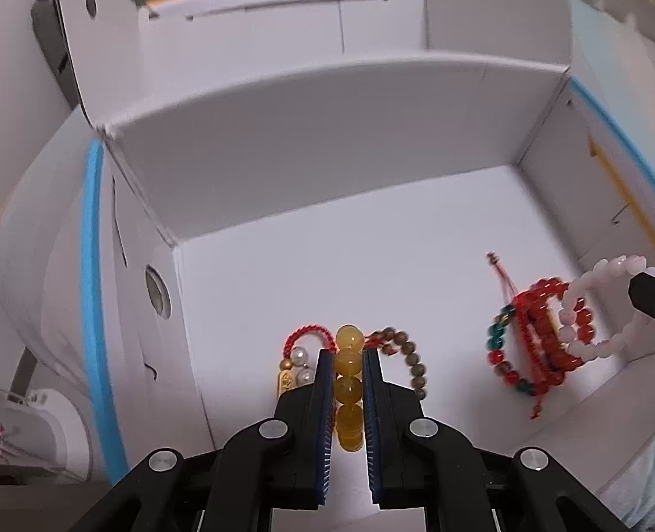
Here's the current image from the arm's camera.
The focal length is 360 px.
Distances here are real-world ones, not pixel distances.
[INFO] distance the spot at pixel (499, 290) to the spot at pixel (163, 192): 0.248m
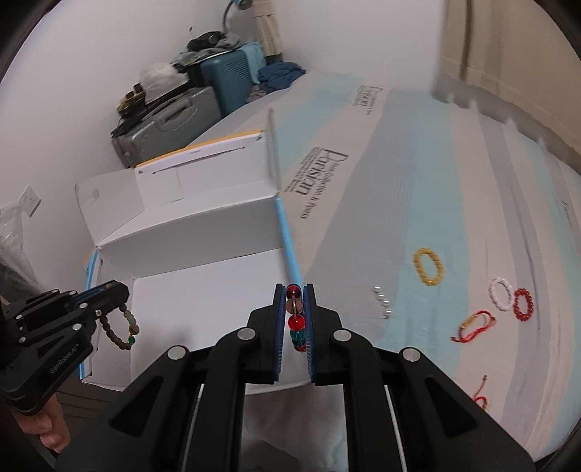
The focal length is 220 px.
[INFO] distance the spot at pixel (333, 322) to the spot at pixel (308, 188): 0.420m
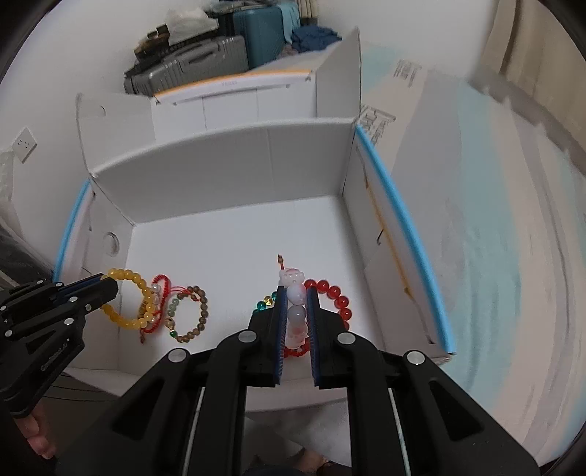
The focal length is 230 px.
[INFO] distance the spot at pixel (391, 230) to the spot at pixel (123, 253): 0.344m
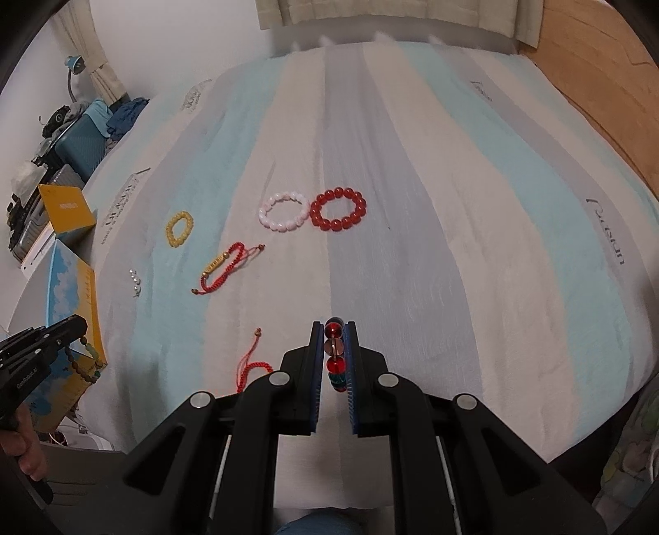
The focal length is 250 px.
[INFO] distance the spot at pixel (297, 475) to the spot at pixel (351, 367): 0.194m
